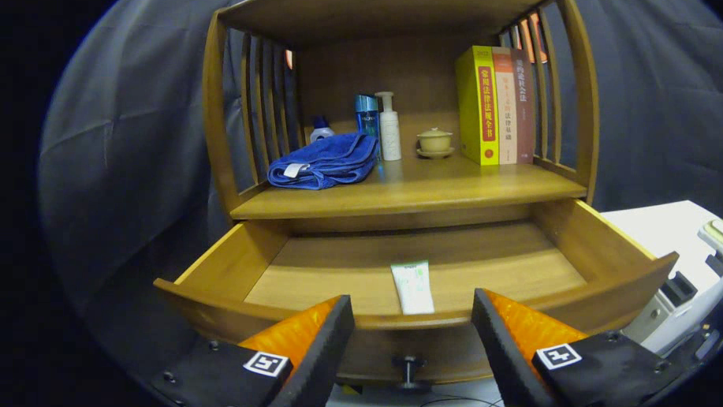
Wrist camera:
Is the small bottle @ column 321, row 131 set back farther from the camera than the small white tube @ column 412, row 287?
Yes.
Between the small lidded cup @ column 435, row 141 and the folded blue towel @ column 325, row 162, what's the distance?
Roughly 27.9 centimetres.
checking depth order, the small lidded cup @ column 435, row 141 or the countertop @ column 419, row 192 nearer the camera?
The countertop.
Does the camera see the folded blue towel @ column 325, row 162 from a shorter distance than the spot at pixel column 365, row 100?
Yes.
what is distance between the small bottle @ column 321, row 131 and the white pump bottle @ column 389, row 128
Roughly 18.4 centimetres.
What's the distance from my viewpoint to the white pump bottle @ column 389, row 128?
Roughly 62.5 centimetres.
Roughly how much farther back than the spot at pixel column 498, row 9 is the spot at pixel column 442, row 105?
Roughly 27.6 centimetres.
